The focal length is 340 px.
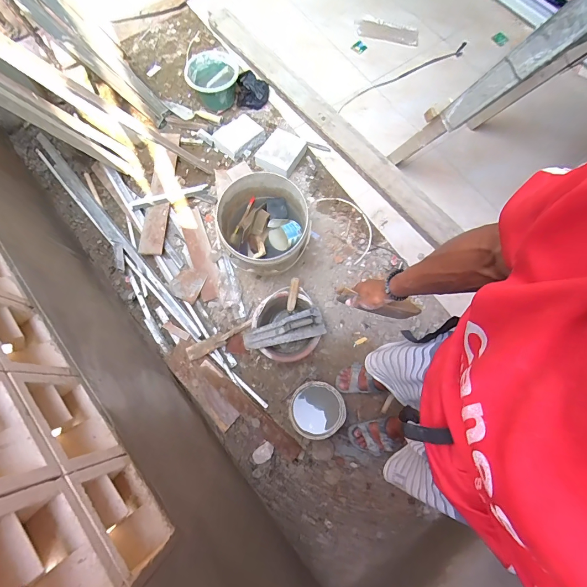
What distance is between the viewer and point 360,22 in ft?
5.430

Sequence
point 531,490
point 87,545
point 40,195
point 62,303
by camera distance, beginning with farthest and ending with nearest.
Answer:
point 40,195 → point 62,303 → point 87,545 → point 531,490

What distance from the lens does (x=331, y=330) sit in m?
1.319

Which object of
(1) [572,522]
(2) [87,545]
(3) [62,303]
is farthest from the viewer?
(3) [62,303]

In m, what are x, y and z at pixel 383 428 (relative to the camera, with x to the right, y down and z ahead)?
(0.313, 0.470, 1.177)

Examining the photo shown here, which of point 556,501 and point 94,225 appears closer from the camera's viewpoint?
point 556,501

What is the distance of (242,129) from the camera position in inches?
59.72

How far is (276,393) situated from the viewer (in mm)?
1273

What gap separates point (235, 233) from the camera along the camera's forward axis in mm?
1229

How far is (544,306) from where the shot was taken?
0.213 meters

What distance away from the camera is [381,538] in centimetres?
112.8

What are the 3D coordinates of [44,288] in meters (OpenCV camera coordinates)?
(-0.623, -0.012, 0.844)

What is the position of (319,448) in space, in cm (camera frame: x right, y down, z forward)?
(9.4, 55.3, 120.2)

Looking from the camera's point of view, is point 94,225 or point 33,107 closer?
point 33,107

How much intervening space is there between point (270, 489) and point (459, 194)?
4.485ft

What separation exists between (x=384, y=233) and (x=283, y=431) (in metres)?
0.884

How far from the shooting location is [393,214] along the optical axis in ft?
4.672

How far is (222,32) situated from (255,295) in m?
1.331

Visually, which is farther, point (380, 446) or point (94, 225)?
point (94, 225)

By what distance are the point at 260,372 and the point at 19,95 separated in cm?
119.9

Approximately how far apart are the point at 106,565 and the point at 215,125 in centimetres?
157.4

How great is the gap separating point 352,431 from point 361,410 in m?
0.085

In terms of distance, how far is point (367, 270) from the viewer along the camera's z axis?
54.71 inches
